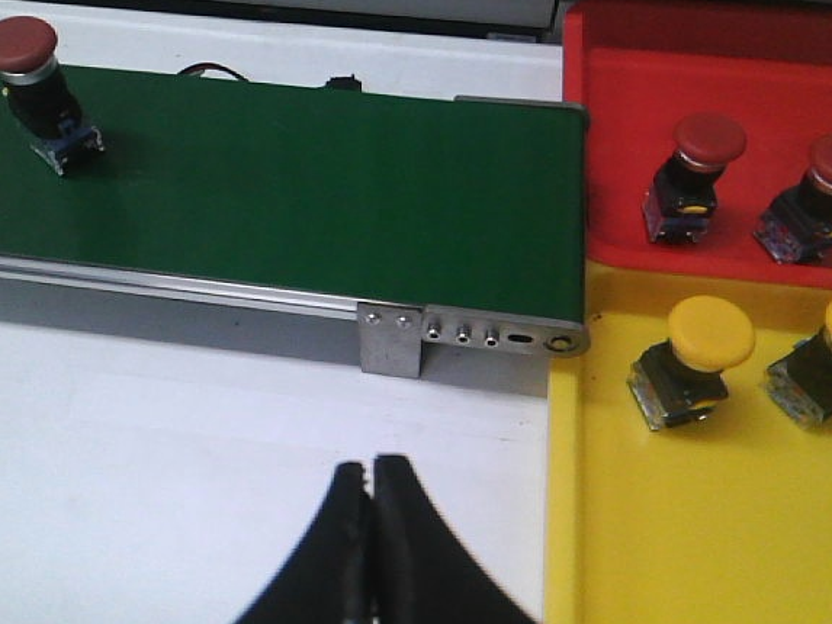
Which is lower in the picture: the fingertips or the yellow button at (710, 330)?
The fingertips.
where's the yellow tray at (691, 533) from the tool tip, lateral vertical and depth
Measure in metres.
0.153 metres to the right, 0.148 metres down and 0.194 metres forward.
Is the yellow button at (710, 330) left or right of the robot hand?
Right.
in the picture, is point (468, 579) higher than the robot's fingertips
No.
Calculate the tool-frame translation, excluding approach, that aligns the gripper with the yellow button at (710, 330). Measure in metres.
0.150 metres to the right and 0.047 metres down.
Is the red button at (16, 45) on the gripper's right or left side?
Left.
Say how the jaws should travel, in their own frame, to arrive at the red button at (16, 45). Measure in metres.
0.173 metres to the left, 0.073 metres up and 0.272 metres forward.
